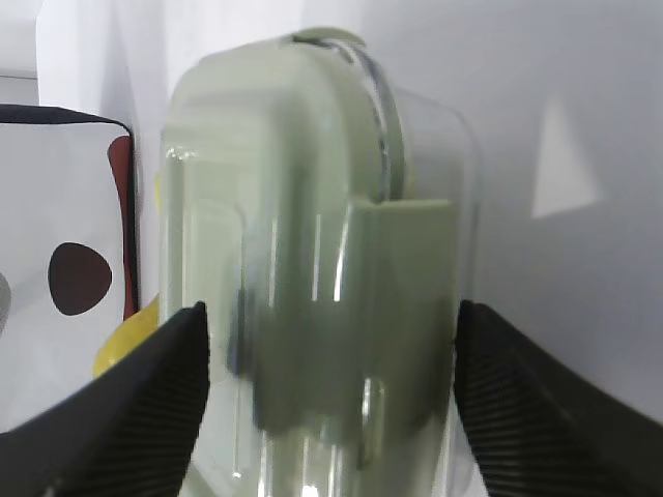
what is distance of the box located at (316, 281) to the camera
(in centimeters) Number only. 9.4
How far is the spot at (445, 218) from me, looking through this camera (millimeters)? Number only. 99
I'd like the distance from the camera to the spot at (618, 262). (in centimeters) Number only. 10.6
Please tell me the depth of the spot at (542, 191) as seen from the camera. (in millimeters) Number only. 119
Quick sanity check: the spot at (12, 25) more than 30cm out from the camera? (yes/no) Yes
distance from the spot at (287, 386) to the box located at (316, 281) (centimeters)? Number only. 2.4
